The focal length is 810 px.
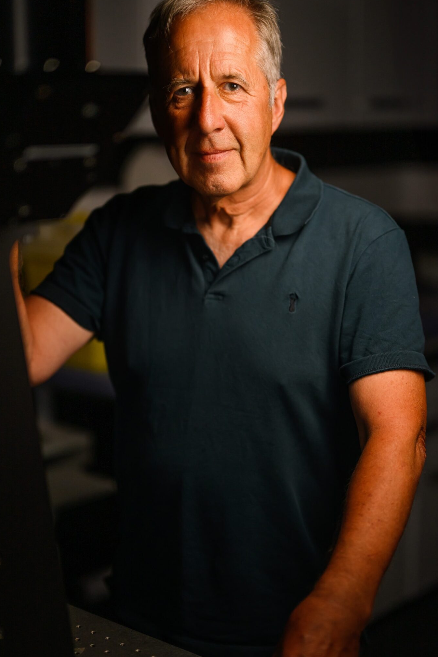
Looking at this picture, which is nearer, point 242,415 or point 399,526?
point 399,526

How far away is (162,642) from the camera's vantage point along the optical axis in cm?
80

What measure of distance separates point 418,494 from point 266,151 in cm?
153

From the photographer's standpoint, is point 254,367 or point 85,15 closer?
point 254,367

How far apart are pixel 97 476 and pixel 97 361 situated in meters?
0.27

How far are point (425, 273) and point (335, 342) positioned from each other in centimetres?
194

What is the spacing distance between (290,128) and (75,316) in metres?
1.31

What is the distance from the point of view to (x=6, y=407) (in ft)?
2.18

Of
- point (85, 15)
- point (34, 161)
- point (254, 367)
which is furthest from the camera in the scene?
point (85, 15)

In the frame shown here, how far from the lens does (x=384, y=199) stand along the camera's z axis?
3048 mm

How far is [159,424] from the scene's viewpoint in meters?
1.07

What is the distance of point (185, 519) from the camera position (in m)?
1.06

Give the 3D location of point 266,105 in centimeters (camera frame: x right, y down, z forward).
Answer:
(6, -27, 98)

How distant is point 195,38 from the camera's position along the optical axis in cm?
92

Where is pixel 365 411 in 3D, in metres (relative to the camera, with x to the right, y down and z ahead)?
(0.16, 0.09, 0.91)

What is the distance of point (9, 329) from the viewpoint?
2.18ft

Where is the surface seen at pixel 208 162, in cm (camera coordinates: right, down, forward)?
(-1, -20, 97)

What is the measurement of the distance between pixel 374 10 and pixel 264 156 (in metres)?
1.57

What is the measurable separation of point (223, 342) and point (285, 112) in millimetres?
1283

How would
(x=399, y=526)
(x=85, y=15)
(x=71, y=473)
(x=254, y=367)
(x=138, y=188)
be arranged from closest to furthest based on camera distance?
(x=399, y=526) < (x=254, y=367) < (x=138, y=188) < (x=85, y=15) < (x=71, y=473)

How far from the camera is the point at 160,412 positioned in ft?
3.51

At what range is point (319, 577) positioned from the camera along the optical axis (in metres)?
0.99

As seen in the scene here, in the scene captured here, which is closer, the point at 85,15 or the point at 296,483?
the point at 296,483
